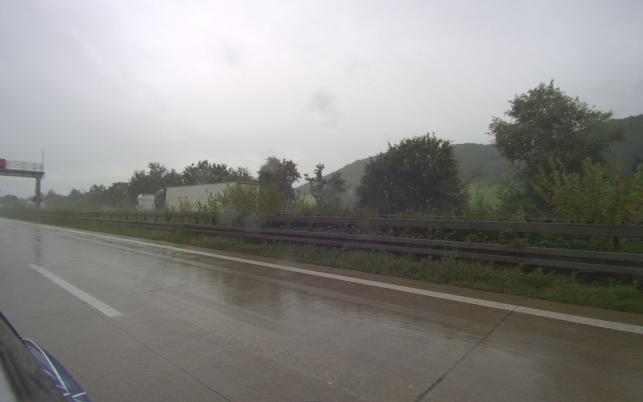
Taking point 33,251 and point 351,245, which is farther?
point 33,251

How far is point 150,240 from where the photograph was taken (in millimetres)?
14710

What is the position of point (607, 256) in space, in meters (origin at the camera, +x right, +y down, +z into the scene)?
(4.44, 0.83, 5.09)

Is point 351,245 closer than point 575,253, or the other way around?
point 575,253

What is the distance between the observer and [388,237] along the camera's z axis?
7.77 meters

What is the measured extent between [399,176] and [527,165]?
36.5 feet

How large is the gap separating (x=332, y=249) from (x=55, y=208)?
37792 mm

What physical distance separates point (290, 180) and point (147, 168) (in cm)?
4072

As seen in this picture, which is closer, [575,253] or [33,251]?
[575,253]

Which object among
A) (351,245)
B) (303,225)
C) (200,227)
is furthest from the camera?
(200,227)

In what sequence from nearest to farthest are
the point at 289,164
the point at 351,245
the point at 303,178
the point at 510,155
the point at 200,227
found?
1. the point at 351,245
2. the point at 200,227
3. the point at 510,155
4. the point at 303,178
5. the point at 289,164

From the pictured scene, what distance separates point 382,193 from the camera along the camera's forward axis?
113 feet

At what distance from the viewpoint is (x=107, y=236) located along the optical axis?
1855 centimetres

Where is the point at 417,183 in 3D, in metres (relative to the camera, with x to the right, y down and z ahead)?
(9.63, -1.56, 31.73)

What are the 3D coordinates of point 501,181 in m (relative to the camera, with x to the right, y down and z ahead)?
(18.39, -1.80, 33.13)

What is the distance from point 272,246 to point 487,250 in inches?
242

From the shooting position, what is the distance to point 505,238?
20.5 feet

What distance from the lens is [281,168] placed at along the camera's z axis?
45486 millimetres

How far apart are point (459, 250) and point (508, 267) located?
34.2 inches

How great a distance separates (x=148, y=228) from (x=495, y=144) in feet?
91.7

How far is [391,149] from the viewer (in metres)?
34.0

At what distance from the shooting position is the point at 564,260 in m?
5.47

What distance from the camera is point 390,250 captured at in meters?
7.48
